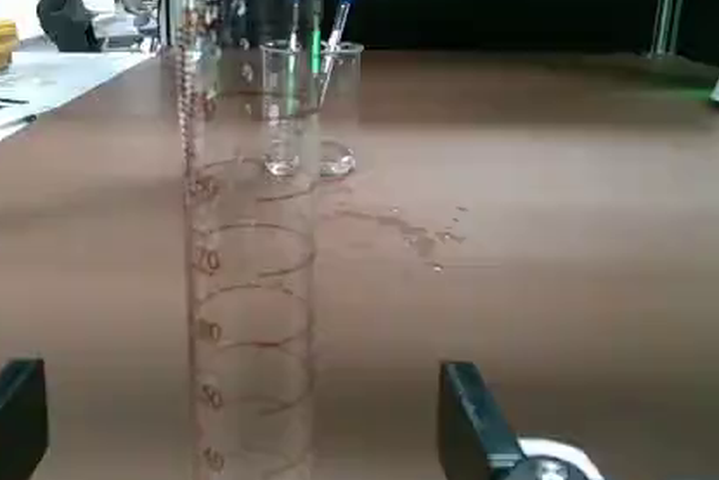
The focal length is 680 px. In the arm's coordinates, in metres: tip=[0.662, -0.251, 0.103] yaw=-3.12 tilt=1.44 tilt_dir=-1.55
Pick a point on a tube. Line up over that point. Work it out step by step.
Tube: pixel (252, 246)
Spot straight below the gripper: (246, 383)
Gap right in the picture ≈ 0.003 m
Gap up in the picture ≈ -0.006 m (as if seen from straight overhead; perspective puts the point's pixel above the landing spot)
Picture right, in the arm's axes = (cos(yaw), sin(yaw)) = (cos(-3.12), sin(-3.12)) = (-1.000, -0.022)
Picture up, in the arm's axes = (-sin(yaw), cos(yaw)) = (0.022, -1.000)
Move = gap right × picture right + gap up × picture up = 0.003 × (-1.000, -0.022) + (-0.006) × (0.022, -1.000) = (-0.003, 0.006) m
Goal = tip + move = (0.662, -0.251) + (-0.003, 0.006) = (0.659, -0.245) m
Length of the move = √((-0.003)² + 0.006²) = 0.007 m
Already lined up (within 0.02 m)? 0.007 < 0.02, so yes
